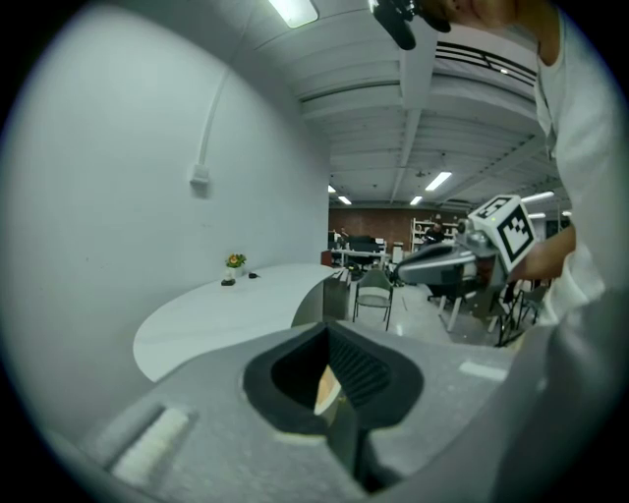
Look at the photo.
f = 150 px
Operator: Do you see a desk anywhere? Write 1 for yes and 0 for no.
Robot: 1
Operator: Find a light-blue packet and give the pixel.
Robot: I don't see a light-blue packet.
